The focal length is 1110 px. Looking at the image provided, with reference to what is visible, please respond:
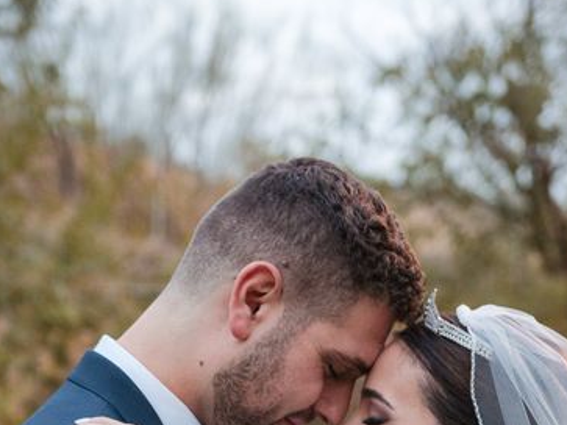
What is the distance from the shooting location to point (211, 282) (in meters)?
2.08

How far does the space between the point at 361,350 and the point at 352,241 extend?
0.25 meters

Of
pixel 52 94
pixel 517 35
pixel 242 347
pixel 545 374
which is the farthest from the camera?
pixel 517 35

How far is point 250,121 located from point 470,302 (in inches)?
252

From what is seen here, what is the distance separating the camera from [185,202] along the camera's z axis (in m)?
13.6

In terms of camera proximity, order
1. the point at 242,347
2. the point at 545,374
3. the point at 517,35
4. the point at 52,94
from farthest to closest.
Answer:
the point at 517,35
the point at 52,94
the point at 545,374
the point at 242,347

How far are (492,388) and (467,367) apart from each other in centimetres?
7

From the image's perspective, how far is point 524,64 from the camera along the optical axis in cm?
961

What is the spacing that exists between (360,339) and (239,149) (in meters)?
12.6

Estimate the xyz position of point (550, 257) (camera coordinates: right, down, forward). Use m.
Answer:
(2.51, 0.42, 10.42)

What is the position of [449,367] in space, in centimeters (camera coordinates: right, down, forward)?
(36, 34, 242)

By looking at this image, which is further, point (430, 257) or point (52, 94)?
point (430, 257)

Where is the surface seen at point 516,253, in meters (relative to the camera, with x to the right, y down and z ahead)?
(2.14, 0.38, 10.22)

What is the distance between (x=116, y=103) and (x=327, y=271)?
44.4 ft

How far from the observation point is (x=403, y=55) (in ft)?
32.3

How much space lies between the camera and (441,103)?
986 cm

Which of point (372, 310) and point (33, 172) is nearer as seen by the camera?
point (372, 310)

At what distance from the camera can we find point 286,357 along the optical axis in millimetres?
2054

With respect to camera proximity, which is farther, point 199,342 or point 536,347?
point 536,347

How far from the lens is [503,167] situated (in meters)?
10.1

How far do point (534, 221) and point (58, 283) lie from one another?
15.2 ft

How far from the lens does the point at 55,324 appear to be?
7992 mm

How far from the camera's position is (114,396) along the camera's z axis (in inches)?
78.8
